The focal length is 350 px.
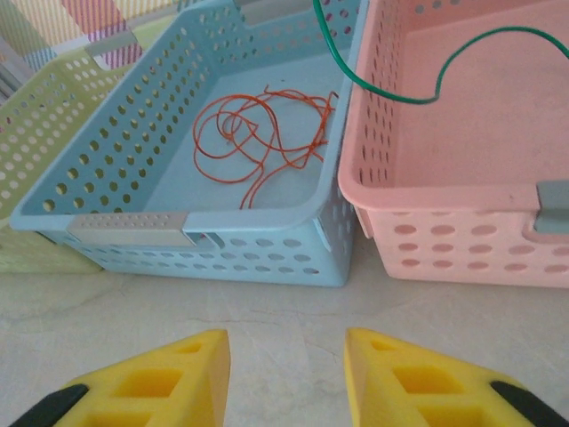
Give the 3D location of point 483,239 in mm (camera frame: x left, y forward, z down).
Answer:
(-81, 139, 10)

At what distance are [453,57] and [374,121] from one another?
0.512 feet

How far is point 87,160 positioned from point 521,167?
11.72 inches

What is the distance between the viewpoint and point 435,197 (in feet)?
0.391

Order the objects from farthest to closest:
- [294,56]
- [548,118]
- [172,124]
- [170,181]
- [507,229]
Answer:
[294,56], [172,124], [170,181], [548,118], [507,229]

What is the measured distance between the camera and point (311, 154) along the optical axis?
277mm

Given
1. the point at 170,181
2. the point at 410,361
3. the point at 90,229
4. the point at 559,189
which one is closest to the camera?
the point at 410,361

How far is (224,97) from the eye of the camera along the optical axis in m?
0.381

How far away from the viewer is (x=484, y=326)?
164 millimetres

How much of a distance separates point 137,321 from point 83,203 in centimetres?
9.8

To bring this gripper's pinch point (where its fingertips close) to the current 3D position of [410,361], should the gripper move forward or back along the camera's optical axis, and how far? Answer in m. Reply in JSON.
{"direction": "back", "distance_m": 0.022}

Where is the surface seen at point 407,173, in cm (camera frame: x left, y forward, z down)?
(-8.5, 23.3, -2.7)

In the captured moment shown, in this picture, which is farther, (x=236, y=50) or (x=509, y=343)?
(x=236, y=50)

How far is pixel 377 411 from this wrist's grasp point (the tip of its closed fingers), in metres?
0.034

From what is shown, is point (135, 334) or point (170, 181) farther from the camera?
point (170, 181)

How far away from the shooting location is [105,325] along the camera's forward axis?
0.821ft

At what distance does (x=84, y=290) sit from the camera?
28.1cm

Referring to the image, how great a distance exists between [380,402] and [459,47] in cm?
32.3

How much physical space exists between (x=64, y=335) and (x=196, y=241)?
6.82 inches

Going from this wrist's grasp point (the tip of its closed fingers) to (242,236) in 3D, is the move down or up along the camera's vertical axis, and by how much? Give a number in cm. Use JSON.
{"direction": "up", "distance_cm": 2.5}

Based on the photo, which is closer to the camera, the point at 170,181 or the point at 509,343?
the point at 509,343

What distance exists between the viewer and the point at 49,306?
284 mm

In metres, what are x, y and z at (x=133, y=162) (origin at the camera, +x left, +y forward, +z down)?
(0.129, 0.305, -0.046)

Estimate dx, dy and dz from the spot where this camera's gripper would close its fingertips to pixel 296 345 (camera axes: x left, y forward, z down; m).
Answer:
(-0.007, 0.098, 0.037)

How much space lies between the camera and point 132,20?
1.538 ft

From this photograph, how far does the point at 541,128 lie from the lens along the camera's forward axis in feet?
0.711

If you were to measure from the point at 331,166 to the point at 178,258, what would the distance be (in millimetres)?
117
